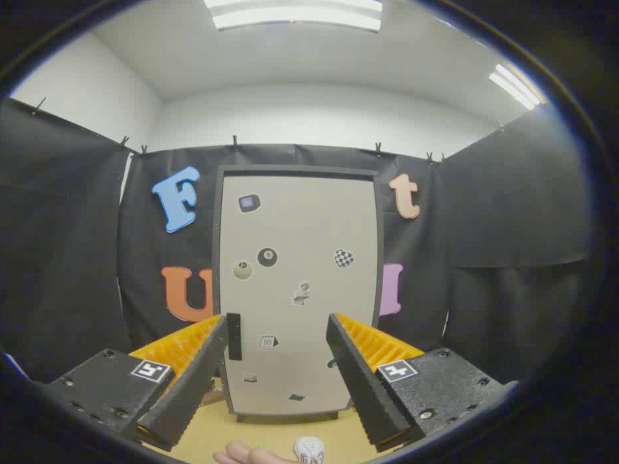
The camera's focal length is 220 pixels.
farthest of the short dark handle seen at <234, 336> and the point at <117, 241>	point at <117, 241>
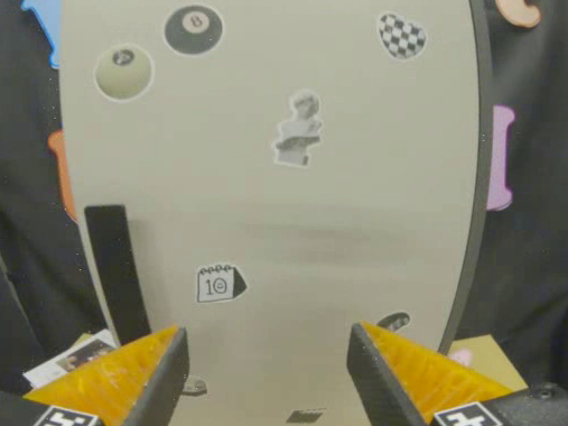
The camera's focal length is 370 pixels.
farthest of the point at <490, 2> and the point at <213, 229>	point at <490, 2>
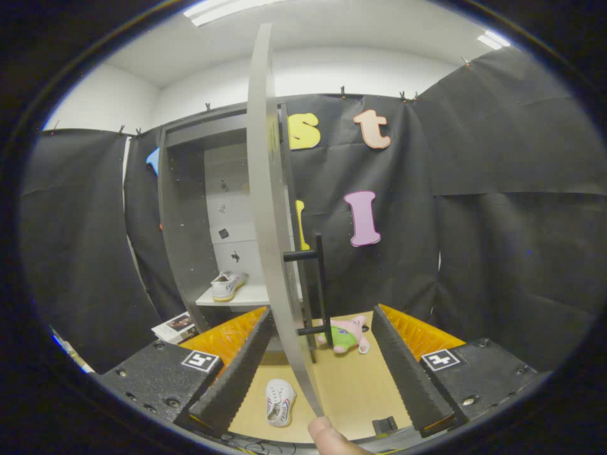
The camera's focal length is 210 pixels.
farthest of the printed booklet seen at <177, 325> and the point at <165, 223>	printed booklet seen at <177, 325>
